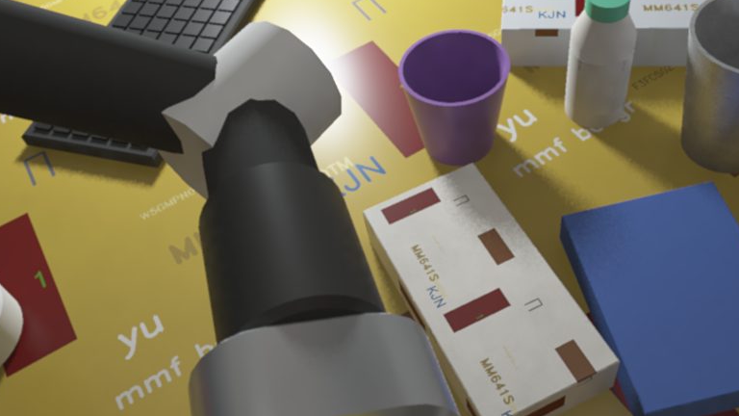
(1) Next: the box at (489, 304) or point (401, 78), which is closer to the camera?
Solution: box at (489, 304)
(2) Guess how far point (84, 144) is from the lens. I need it in millimetres.
Solution: 639
(3) Tell me the distance from the camera to point (729, 202). I need it in millimetres.
Solution: 532
